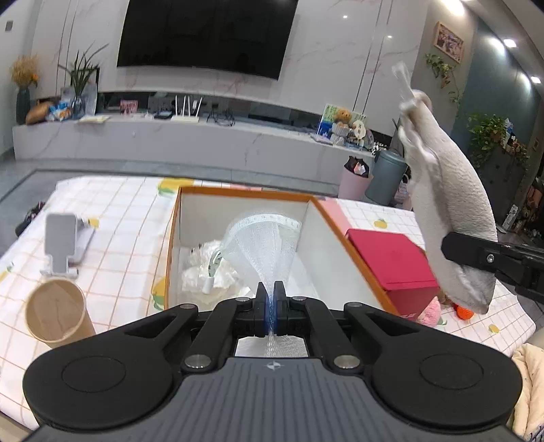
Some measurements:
How much extra distance from the camera does the spot at pixel column 211, row 179 have compared with the spot at pixel column 223, row 226, in m? Leave out the unit.
Answer:
1.16
Give an estimate of the distance between the spot at pixel column 223, row 226 and the spot at pixel column 312, row 97. Use m. Leave out the unit.
Answer:
1.71
Can you see whether the spot at pixel column 298, row 386 or the spot at pixel column 312, row 97 is farther from the camera?
Answer:
spot at pixel column 312, row 97
